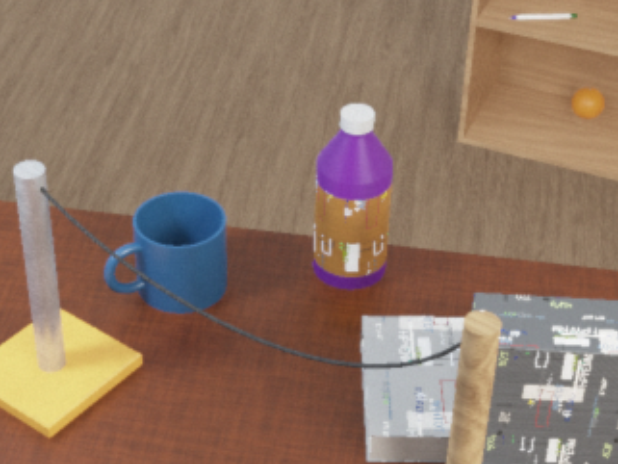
Input: Depth of the point at x=362, y=276 minus depth of the box at x=593, y=418?
Output: Close to 32 cm.
Input: Any idea how far the box at x=593, y=418 is from the bottle at x=353, y=203?
Output: It's about 35 cm.
Input: Give the depth of the mug at x=176, y=266 relative to the camera.
Output: I'd say 133 cm.
Input: Could you tell me how far apart the point at x=362, y=276 and the mug at x=176, y=266 really are?
Output: Roughly 18 cm.
Input: how far the point at x=386, y=384 from the point at x=541, y=451
Output: I get 19 cm.
Input: Estimate how far the point at x=45, y=368 lies from the point at x=422, y=422 in the physical scene.
Output: The distance is about 33 cm.
Input: Does the point at x=255, y=210 lie farther from the camera than the bottle at x=353, y=203? True or false?
Output: True
